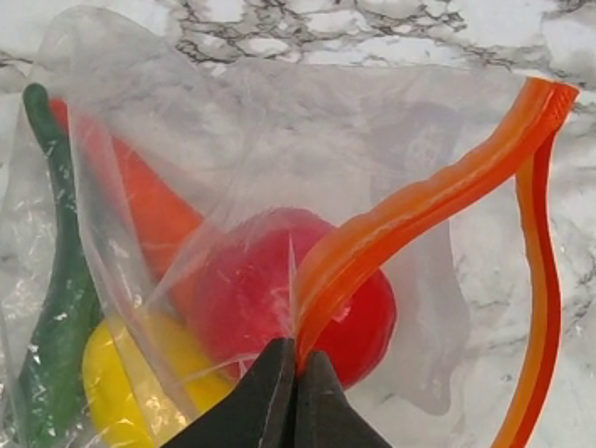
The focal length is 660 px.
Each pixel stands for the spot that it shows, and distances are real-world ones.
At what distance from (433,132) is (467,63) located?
0.155 ft

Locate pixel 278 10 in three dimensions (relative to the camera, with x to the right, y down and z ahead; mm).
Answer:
(-10, -115, 370)

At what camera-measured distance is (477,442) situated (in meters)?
0.34

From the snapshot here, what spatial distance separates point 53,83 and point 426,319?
228mm

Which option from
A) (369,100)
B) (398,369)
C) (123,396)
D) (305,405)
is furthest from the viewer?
(369,100)

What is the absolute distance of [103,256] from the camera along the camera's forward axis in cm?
31.5

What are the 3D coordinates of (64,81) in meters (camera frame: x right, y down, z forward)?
(-0.119, -0.072, 0.347)

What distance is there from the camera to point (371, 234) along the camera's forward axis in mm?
146

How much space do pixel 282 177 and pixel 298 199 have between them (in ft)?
0.05

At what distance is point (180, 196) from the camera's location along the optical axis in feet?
1.12

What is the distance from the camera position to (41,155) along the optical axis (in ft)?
1.11

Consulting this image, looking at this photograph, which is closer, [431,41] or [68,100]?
[68,100]

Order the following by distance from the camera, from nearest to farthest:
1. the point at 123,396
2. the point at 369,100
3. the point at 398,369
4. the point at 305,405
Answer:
the point at 305,405 < the point at 123,396 < the point at 398,369 < the point at 369,100

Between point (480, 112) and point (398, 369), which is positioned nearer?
point (398, 369)

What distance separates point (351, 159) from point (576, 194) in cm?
13.2

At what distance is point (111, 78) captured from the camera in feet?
1.15

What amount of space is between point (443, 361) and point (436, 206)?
21.5 cm

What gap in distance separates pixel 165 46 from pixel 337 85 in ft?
0.30

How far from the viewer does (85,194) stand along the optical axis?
32.4cm

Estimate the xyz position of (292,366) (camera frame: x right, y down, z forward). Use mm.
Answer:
(-1, 28, 126)

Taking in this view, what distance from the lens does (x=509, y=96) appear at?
1.239 feet

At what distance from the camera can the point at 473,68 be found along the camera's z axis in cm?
37.9

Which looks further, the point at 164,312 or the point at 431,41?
the point at 431,41
